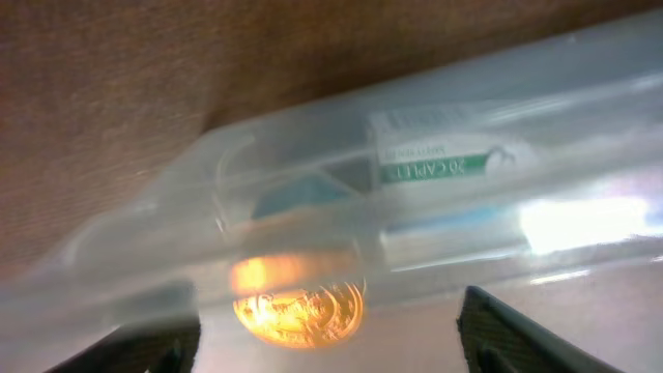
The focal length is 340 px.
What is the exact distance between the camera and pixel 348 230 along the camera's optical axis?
0.152 m

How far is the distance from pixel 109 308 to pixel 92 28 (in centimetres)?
13.7

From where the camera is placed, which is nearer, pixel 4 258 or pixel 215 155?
pixel 215 155

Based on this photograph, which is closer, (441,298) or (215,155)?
(215,155)

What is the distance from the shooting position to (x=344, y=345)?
7.60 inches

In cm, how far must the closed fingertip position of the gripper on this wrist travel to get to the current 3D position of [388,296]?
8.8

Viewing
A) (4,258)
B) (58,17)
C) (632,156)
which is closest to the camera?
(58,17)

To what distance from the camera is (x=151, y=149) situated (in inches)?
5.37

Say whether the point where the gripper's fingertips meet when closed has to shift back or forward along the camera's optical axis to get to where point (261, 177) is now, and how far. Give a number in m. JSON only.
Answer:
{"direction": "forward", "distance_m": 0.043}

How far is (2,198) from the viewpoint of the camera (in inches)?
5.78

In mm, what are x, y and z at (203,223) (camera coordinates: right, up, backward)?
(-58, -16, -150)

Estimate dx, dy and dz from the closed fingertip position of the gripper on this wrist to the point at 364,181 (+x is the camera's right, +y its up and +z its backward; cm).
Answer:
(1.3, 3.6, -4.4)

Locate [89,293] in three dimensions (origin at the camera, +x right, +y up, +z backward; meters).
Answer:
(-0.125, -0.054, -0.170)

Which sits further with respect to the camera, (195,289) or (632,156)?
(195,289)

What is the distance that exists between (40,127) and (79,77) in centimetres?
2.9

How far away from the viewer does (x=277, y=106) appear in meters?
0.128

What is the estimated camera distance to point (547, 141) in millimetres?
131

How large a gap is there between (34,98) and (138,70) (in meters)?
0.043

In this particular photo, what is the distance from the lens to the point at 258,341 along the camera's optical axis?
19.0cm

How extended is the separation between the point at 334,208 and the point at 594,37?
11.4 cm

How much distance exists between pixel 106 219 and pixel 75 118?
0.046 m

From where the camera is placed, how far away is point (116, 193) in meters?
0.145

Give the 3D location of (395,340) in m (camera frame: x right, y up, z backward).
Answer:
(0.035, -0.087, -0.191)

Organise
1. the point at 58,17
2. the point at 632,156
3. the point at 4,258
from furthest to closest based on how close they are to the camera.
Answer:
the point at 4,258, the point at 632,156, the point at 58,17

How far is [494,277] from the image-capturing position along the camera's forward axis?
0.551 ft

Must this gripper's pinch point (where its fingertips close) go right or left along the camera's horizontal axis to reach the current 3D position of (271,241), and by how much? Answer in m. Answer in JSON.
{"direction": "left", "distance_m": 0.028}

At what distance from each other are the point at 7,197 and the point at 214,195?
9.3 centimetres
